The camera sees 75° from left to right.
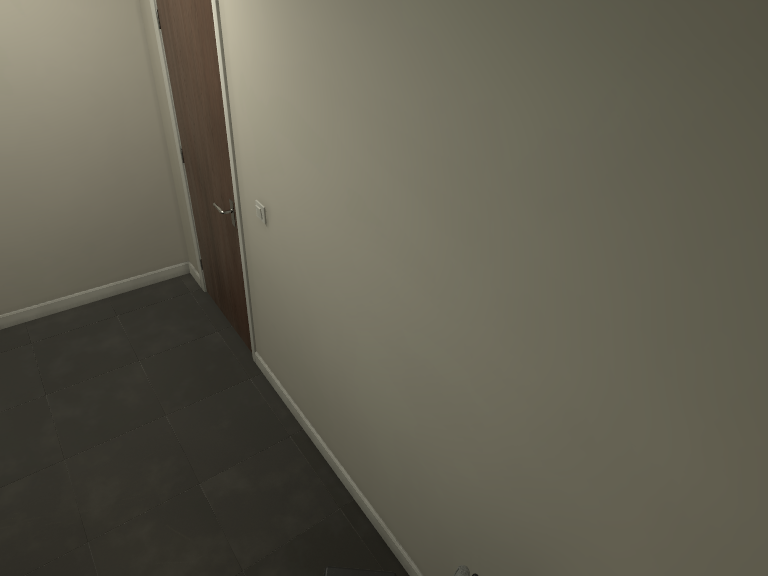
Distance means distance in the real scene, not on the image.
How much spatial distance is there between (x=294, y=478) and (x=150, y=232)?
6.661 ft

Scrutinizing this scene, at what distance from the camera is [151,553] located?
2.184m

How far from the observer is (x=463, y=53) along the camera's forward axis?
1057mm

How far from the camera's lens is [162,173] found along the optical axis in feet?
10.844

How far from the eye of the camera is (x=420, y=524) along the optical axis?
6.460 feet

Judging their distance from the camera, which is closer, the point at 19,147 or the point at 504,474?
the point at 504,474

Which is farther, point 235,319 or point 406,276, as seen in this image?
point 235,319

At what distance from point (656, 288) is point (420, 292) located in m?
0.694

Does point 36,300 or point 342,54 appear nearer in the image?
point 342,54

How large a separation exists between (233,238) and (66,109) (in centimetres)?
120.5

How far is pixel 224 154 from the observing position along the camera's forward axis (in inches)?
95.62

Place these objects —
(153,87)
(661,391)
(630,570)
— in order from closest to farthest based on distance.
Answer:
(661,391) → (630,570) → (153,87)

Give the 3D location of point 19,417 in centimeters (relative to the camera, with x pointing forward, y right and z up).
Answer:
(268.1, -196.8, -69.9)

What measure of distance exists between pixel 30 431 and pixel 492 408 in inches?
99.84

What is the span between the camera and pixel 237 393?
292.5 cm

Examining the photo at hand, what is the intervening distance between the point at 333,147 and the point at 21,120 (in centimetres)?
216.1

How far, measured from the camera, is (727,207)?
0.749 meters

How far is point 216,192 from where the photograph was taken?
107.05 inches

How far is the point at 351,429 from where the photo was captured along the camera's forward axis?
2.234 metres

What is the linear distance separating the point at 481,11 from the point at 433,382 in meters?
1.024

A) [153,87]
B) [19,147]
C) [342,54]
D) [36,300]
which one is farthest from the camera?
[36,300]

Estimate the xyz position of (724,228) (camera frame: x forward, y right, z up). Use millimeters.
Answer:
(761, 522, 91)

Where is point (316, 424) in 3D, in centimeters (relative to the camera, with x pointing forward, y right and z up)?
(260.1, -35.4, -71.5)
